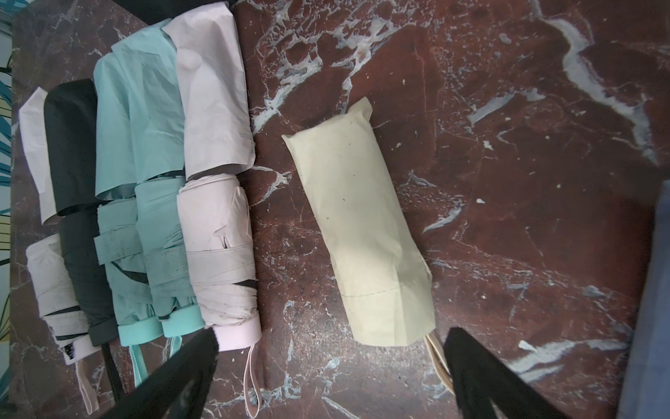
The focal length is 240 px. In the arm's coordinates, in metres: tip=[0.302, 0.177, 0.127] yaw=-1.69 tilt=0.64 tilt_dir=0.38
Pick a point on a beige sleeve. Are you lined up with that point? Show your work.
Beige sleeve: at (363, 236)
Going straight down, the gripper lands at: (366, 293)
Gap right in the picture: about -0.001 m
Gap up in the picture: about 0.037 m
Picture right, in the arm's axes = (cos(yaw), sin(yaw)) = (cos(-1.69), sin(-1.69)) = (-0.119, -0.993)
Picture up, in the arm's axes = (-sin(yaw), cos(yaw)) = (0.993, -0.119)
Move = gap right * picture right + gap up * picture up = -0.001 * (-0.119, -0.993) + 0.037 * (0.993, -0.119) = (0.037, -0.003) m
New position = tip + move = (0.302, 0.177) + (0.037, -0.003) = (0.339, 0.174) m
Distance to move = sqrt(0.037^2 + (-0.003)^2) = 0.037 m
Lined up (within 0.02 m)? 0.037 >= 0.02, so no
